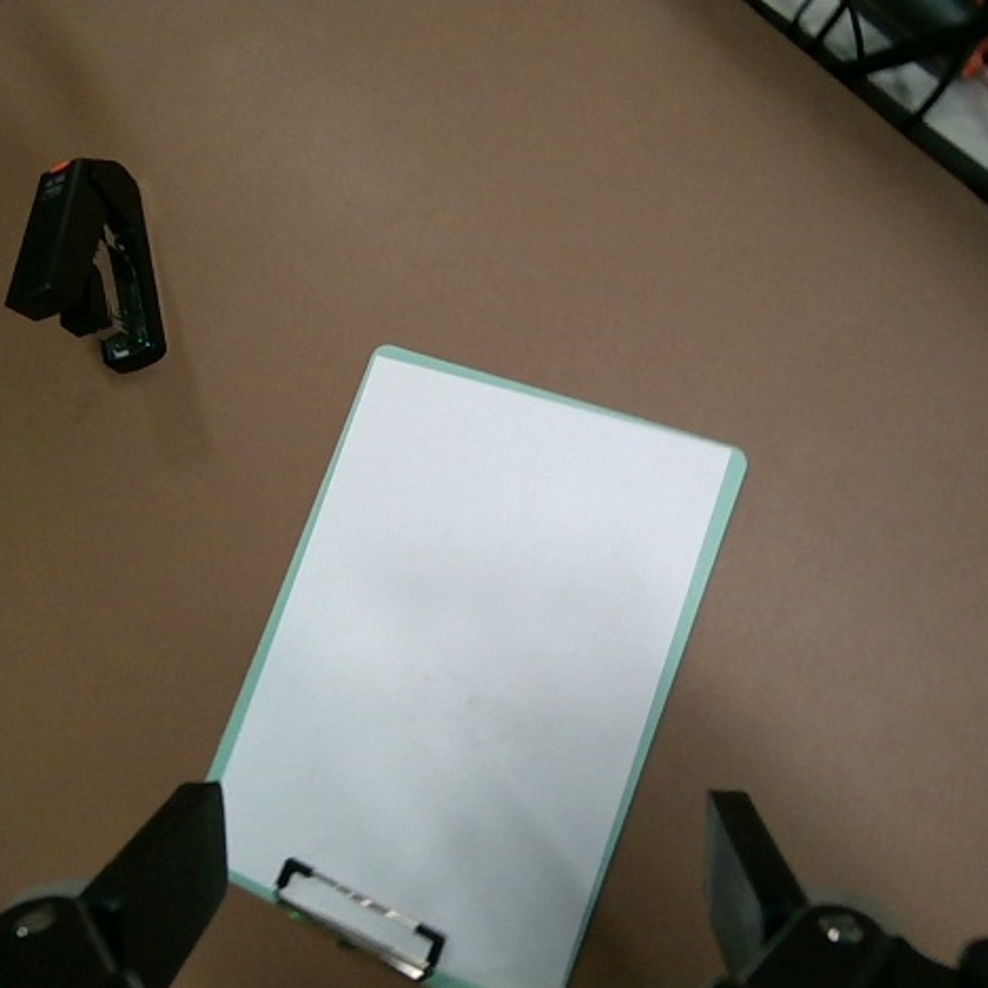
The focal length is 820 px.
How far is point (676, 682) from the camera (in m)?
0.41
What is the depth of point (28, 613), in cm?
50.3
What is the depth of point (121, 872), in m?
0.12
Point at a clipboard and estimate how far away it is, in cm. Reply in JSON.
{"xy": [440, 737], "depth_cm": 42.8}
